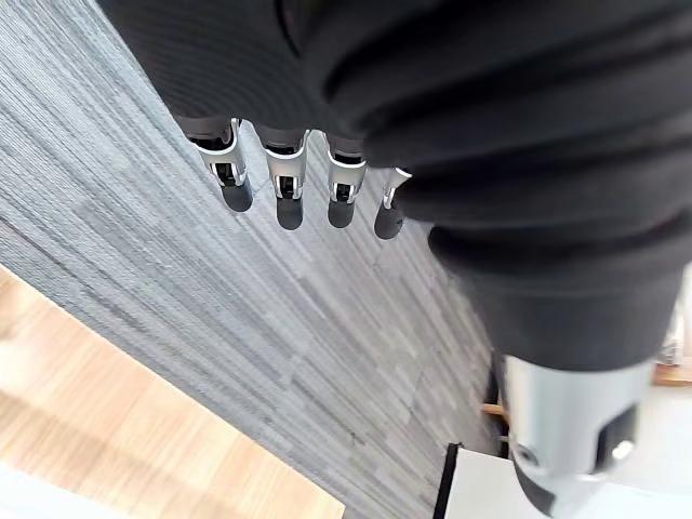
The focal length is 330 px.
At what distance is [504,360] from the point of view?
6.9 centimetres

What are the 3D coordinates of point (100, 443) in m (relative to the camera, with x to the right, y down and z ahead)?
(-0.113, 0.077, 0.145)

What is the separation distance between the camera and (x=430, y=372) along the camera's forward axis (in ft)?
3.94

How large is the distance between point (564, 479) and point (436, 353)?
4.023 ft

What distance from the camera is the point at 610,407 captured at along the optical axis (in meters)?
0.07

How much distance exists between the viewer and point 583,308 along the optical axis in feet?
0.17

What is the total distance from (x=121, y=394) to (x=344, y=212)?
0.14 meters

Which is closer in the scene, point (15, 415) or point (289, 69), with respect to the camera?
point (289, 69)

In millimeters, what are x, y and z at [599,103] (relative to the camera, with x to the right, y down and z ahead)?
(29, -20, 39)

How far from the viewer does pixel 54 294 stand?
0.54 meters

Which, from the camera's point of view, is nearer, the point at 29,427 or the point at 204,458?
the point at 29,427

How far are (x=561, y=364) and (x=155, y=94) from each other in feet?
2.90

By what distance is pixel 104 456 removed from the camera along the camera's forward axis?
0.475ft

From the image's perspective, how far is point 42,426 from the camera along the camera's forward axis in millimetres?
130

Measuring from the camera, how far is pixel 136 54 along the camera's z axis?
0.07 m

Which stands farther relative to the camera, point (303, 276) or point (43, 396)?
point (303, 276)

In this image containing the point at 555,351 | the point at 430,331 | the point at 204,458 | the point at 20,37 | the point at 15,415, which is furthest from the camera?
the point at 430,331

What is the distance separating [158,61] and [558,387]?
0.11 metres

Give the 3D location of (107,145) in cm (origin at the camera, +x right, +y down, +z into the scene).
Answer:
(-47.0, -23.7, 62.2)

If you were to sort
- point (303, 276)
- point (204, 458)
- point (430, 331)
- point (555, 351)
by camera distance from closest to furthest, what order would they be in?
1. point (555, 351)
2. point (204, 458)
3. point (303, 276)
4. point (430, 331)

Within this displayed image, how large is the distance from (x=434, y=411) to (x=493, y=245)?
1.27m

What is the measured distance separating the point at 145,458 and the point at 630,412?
191mm

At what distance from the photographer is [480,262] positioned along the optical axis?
0.06 metres
